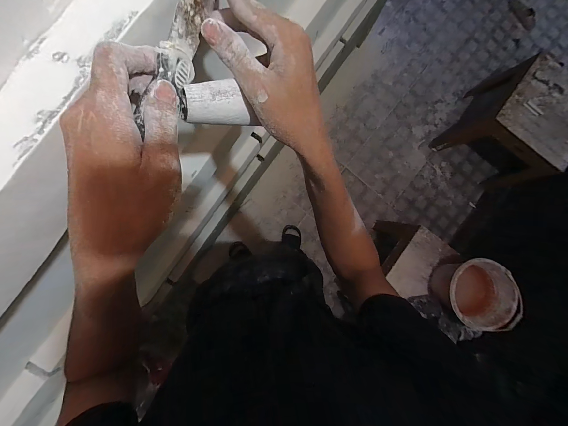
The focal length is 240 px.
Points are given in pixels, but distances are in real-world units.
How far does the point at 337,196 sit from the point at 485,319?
1185 mm

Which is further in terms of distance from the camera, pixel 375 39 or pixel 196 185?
pixel 375 39

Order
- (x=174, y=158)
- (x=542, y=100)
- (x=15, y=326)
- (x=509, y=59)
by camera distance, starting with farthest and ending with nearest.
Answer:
(x=509, y=59) > (x=542, y=100) > (x=15, y=326) > (x=174, y=158)

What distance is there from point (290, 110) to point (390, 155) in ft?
5.077

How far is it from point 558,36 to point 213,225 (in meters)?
2.412

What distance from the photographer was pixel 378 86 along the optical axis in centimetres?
154.6

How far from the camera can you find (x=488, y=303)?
1.012 metres

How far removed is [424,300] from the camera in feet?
3.362

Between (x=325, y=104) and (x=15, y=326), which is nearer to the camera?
(x=15, y=326)

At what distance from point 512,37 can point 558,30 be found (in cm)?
26.3

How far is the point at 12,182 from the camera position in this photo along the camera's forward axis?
0.526 ft

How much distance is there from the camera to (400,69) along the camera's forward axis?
60.38 inches

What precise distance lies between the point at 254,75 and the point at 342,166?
4.742 ft

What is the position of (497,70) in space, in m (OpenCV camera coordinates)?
(1.367, -0.913, 1.566)

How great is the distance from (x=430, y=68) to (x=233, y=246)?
170.8 centimetres

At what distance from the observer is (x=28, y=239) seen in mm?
200

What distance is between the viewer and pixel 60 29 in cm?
16.4

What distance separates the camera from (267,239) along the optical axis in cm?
152.7

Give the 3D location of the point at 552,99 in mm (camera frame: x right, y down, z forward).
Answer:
(1260, -533, 1145)

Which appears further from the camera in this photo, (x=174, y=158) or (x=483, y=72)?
(x=483, y=72)

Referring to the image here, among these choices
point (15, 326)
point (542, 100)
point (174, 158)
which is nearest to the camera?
point (174, 158)

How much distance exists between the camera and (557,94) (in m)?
1.141

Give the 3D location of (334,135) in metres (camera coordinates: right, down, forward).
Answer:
(0.326, -0.507, 1.592)
